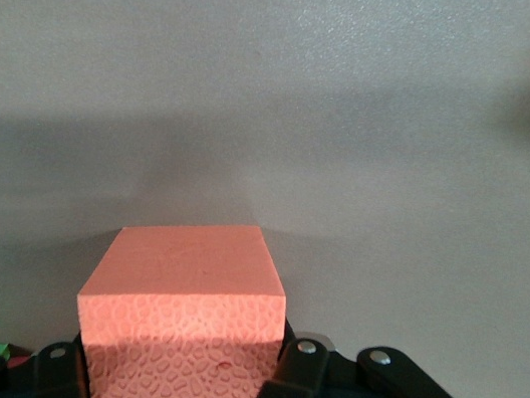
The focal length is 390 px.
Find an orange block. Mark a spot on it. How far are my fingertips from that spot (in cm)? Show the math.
Where the fingertips would meet: pixel (190, 310), depth ≈ 16.4 cm
Orange block: pixel (181, 305), depth ≈ 11.2 cm
Ahead = object depth - fingertip depth = 11.2 - 16.4 = -5.2 cm
Right of the fingertips ≈ 0.1 cm
Down from the fingertips ≈ -2.0 cm
Total distance = sqrt(ahead^2 + right^2 + down^2) = sqrt((-5.2)^2 + 0.1^2 + (-2.0)^2) = 5.6 cm
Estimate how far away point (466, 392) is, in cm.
18.4
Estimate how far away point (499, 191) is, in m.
0.162
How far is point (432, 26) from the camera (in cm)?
14.8
